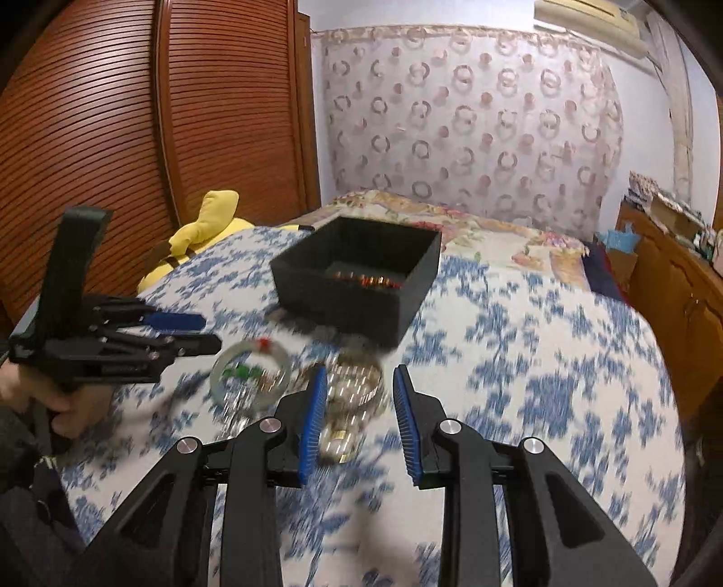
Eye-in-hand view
does pixel column 182, row 211 sit closer to the lens than pixel column 352, row 449 does No.
Distance from camera to pixel column 237, row 93: does it exceed 50 inches? No.
Could you estimate how far pixel column 215, row 85 is from the camera? 26.8 inches.
16 inches: is pixel column 453, row 361 farther than that from the camera? No.
Quick one: depth of pixel column 491, row 221? 48.8 inches.
